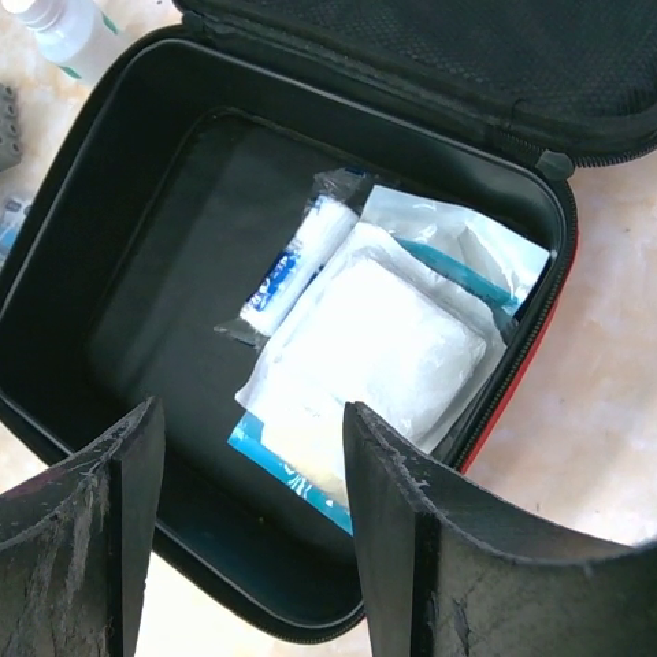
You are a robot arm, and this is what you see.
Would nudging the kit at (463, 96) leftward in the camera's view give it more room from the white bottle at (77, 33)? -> no
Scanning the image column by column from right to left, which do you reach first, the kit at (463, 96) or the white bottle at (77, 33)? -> the kit
